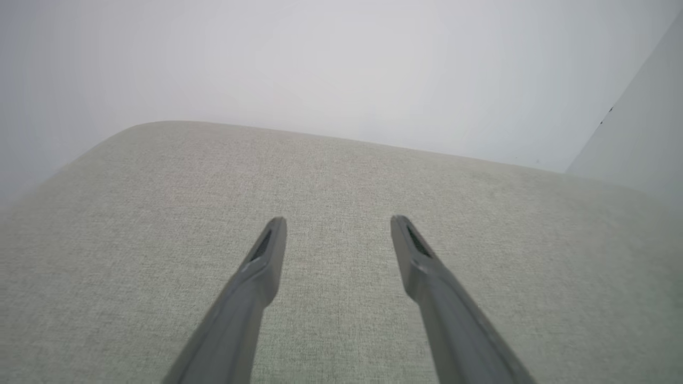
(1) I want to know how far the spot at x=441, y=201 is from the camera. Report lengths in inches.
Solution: about 12.8 in
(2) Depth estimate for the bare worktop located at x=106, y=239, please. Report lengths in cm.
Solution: about 22.5 cm
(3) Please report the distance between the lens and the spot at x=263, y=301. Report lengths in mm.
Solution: about 78 mm
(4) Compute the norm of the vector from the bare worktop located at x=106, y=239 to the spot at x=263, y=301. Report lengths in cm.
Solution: about 23.4 cm
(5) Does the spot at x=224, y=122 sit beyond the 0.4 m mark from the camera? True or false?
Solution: true
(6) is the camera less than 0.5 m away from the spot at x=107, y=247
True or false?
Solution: true
